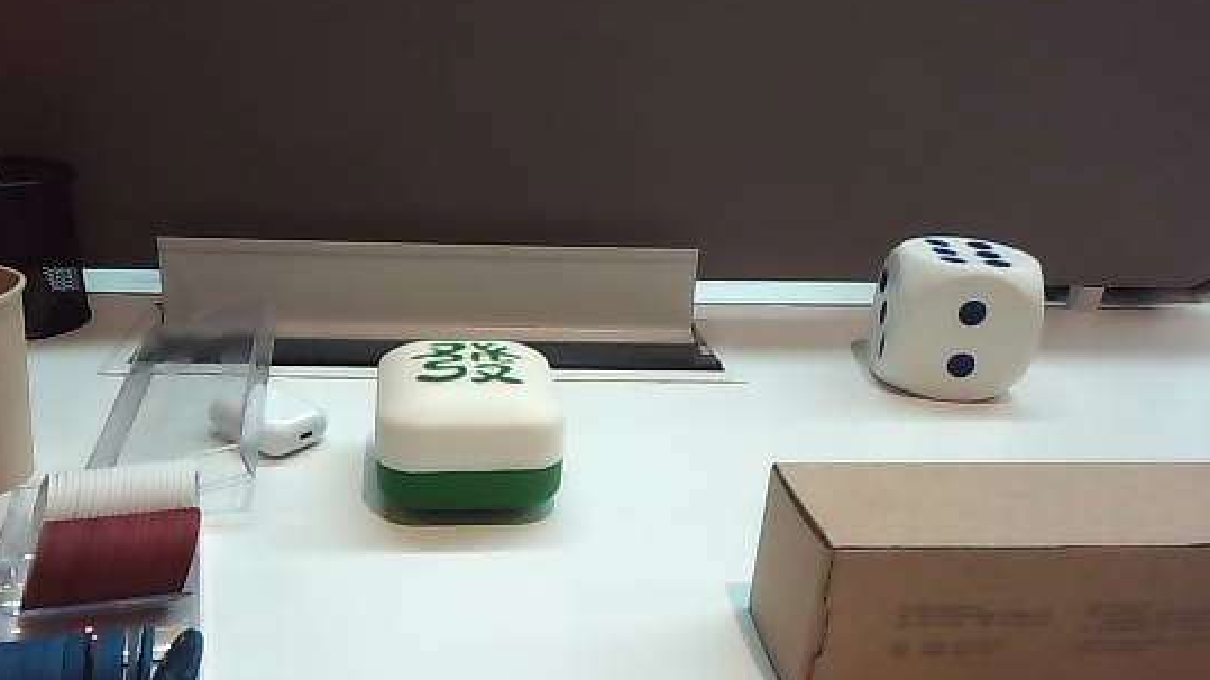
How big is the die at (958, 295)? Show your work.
Actual size: about 9.9 cm
Edge pixels: (946, 397), (966, 239)
Size in pixels = sqrt((966 - 946)^2 + (397 - 239)^2) = 159 px
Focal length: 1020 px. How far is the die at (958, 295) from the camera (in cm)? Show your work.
Distance from the camera = focal length * actual size / size in pixels = 1020 * 9.9 / 159 = 63.5 cm
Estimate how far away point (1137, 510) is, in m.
0.365
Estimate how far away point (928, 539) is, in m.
0.341
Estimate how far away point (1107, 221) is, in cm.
75.1
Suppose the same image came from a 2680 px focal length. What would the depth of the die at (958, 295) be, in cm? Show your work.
Distance from the camera = focal length * actual size / size in pixels = 2680 * 9.9 / 159 = 166.9 cm
